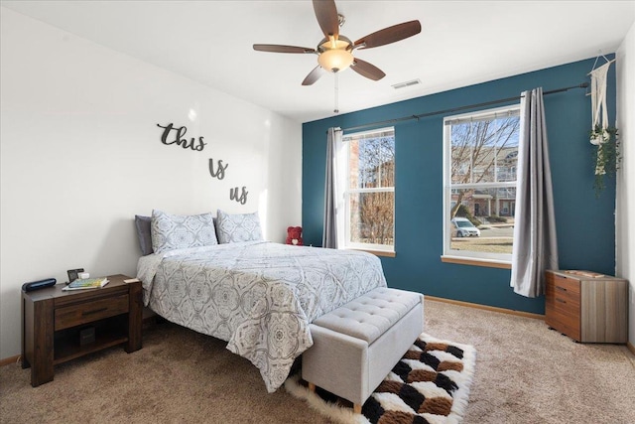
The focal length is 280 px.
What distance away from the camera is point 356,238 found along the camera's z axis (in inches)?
181

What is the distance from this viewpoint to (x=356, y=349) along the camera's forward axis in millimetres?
1616

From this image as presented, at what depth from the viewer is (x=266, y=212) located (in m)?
4.43

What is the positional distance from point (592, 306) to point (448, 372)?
157 centimetres

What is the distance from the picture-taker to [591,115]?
9.27ft

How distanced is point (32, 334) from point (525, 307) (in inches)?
174

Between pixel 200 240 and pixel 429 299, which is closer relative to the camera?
pixel 200 240

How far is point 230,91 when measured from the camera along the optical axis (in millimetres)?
3768

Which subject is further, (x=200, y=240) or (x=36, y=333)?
(x=200, y=240)

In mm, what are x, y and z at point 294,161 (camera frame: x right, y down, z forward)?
(-405, -878, 4945)

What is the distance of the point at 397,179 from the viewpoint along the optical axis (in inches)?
159

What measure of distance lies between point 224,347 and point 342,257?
1282mm

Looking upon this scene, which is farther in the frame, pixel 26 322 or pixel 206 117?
pixel 206 117

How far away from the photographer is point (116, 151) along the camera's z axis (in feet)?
9.18

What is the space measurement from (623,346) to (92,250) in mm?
4790

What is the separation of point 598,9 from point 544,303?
106 inches

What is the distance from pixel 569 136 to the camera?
9.64 feet

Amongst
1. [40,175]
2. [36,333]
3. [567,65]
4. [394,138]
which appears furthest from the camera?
[394,138]

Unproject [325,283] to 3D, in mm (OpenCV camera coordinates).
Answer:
(63, 529, 2111)

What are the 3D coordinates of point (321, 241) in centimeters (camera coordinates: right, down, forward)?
(8, 50, 480)

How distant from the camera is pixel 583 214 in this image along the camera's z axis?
2.88 m

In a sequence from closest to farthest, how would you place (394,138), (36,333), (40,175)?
(36,333)
(40,175)
(394,138)

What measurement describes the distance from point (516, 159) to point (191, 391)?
12.7 feet
